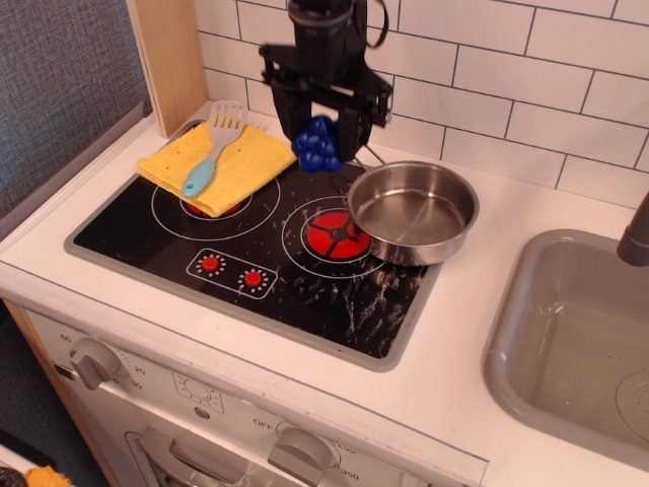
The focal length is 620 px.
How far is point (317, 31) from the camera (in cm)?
37.1
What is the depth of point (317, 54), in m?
0.393
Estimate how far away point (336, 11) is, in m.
0.369
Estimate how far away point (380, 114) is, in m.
0.411
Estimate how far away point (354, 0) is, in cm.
38.6
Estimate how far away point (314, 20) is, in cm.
37.0
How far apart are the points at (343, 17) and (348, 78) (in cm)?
4.5
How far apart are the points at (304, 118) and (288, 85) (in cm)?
3.9
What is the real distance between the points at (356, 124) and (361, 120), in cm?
0.4
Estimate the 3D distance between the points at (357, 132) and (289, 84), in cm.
6.1
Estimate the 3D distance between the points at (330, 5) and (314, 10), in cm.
1.2
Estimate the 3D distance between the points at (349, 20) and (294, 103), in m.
0.086
